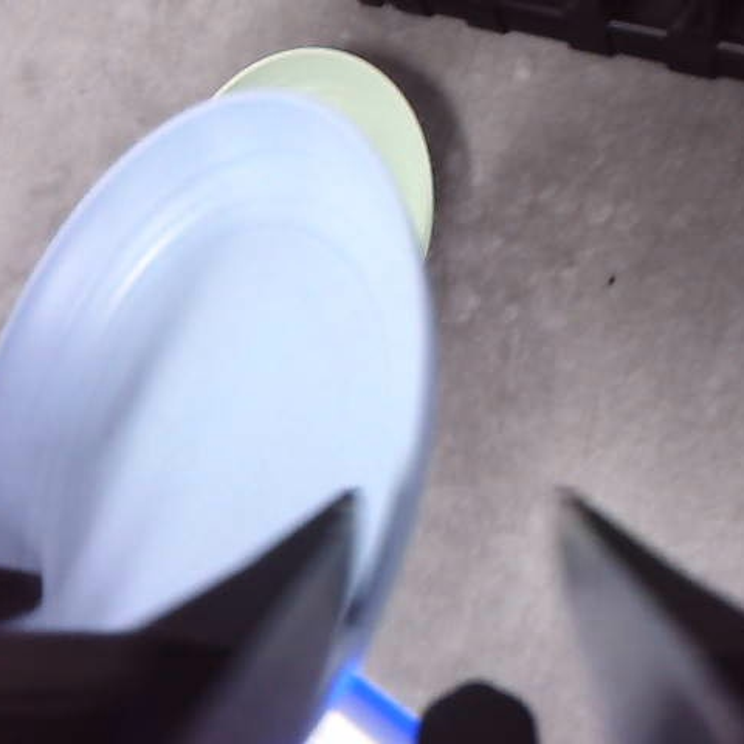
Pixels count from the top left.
Q1. Scanning the photo from its left edge to its right, does the centre come after or before the blue plate at (192, 355)?
A1. after

Q2. Relative to the blue plate at (192, 355), is steering to the right a move toward or away from it?
A2. away from

